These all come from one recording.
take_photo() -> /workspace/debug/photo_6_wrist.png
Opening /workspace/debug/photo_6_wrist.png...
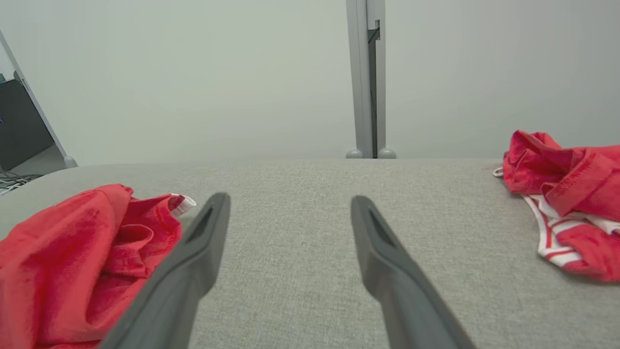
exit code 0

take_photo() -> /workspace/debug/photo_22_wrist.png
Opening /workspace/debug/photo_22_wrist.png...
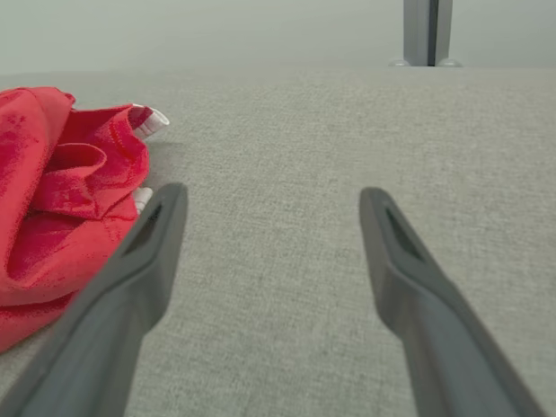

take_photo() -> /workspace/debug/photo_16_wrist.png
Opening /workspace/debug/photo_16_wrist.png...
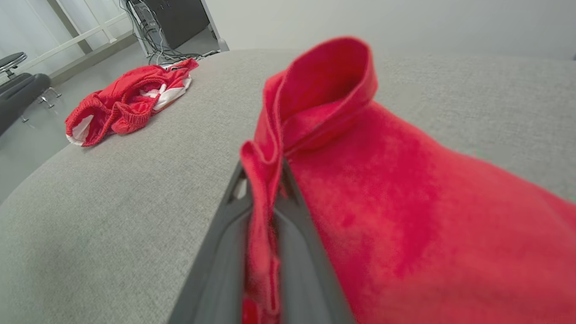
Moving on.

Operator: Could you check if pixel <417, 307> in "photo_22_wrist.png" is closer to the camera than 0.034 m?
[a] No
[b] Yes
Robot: [a] No
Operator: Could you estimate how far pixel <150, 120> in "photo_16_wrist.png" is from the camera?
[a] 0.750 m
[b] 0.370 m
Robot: [b] 0.370 m
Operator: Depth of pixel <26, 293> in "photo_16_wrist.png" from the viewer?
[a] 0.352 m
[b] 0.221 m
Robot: [b] 0.221 m
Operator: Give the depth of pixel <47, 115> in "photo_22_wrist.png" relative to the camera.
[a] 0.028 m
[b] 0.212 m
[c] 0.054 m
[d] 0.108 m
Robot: [b] 0.212 m
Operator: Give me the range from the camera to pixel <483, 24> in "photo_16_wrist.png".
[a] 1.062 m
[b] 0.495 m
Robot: [b] 0.495 m
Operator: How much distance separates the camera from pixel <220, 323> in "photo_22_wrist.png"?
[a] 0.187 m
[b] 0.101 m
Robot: [a] 0.187 m
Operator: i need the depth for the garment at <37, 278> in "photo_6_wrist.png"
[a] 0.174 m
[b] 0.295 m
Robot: [a] 0.174 m
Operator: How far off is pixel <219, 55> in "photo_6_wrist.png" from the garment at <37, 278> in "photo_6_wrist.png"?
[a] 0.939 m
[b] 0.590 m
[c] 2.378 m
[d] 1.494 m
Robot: [b] 0.590 m
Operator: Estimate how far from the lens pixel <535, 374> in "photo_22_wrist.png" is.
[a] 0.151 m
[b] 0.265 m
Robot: [a] 0.151 m
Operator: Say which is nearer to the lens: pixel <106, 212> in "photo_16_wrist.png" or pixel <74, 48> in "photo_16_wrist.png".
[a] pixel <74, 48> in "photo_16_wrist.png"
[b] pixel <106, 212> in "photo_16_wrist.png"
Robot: [b] pixel <106, 212> in "photo_16_wrist.png"
